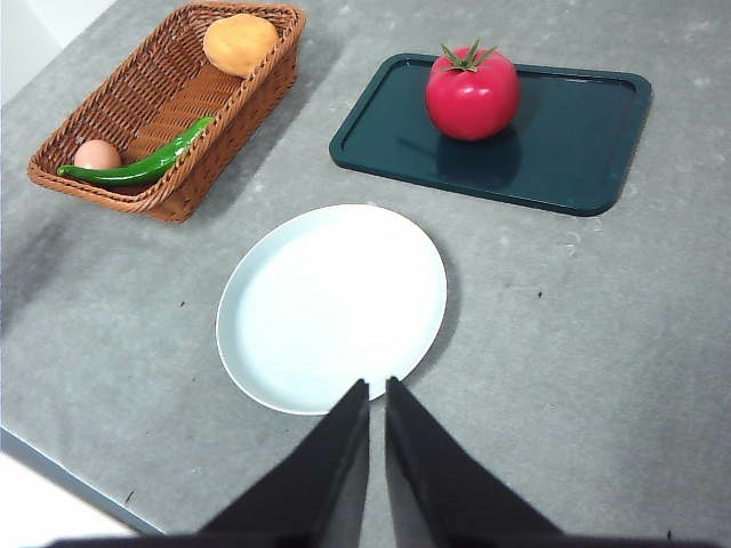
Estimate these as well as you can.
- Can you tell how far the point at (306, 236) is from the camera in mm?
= 451
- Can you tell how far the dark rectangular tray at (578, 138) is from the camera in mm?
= 446
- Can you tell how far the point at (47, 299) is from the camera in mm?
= 494
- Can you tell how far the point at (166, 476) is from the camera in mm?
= 369
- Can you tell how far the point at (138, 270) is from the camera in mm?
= 488
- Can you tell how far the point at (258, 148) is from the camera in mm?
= 543
